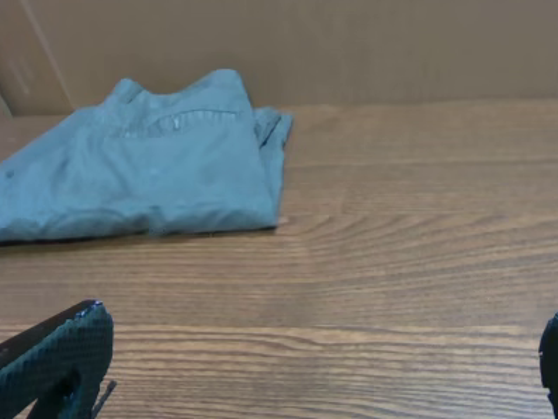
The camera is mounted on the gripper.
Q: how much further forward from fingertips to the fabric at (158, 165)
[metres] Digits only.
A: 0.322
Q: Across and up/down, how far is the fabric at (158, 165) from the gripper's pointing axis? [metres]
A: left: 0.165, down: 0.118
